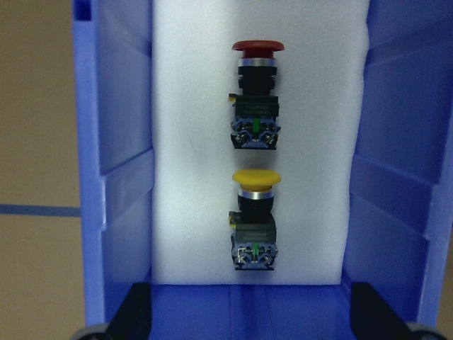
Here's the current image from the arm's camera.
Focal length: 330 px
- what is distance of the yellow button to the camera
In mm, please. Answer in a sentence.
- In camera coordinates, the yellow button has a depth of 252 millimeters.
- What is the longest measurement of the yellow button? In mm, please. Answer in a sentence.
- At full length, the yellow button measures close to 36 millimeters.
